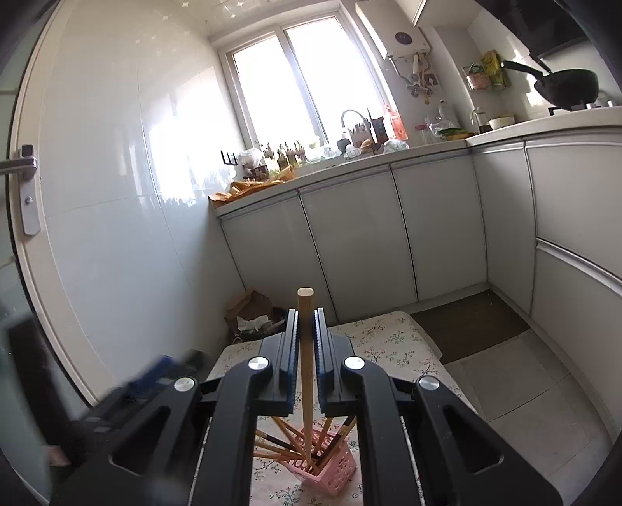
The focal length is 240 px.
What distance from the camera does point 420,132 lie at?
1248mm

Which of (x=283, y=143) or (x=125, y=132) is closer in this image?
(x=125, y=132)

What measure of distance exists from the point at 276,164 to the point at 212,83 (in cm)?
77.2

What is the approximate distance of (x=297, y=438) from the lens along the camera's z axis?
0.26 metres

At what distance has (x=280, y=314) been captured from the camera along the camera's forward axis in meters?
0.93

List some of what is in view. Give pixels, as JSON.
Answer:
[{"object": "pink basket", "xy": [338, 473]}, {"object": "bright window", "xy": [299, 81]}, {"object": "single wooden chopstick", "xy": [306, 350]}]

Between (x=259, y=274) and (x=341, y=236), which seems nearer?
(x=341, y=236)

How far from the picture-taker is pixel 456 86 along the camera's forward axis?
952 mm

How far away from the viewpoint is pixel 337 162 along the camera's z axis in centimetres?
141.1

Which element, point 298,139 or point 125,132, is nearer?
point 125,132

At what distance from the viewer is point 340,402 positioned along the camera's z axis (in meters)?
0.06

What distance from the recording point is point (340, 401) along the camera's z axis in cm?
6.2

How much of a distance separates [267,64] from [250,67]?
0.474 feet

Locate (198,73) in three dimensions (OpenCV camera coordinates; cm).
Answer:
(-67.6, -114.6, 104.6)

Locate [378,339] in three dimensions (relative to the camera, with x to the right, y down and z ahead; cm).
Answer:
(18.0, 20.7, 56.7)

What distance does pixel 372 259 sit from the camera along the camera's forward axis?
101.3 cm

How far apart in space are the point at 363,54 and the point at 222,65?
3.612 ft

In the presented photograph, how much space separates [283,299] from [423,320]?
0.68 meters
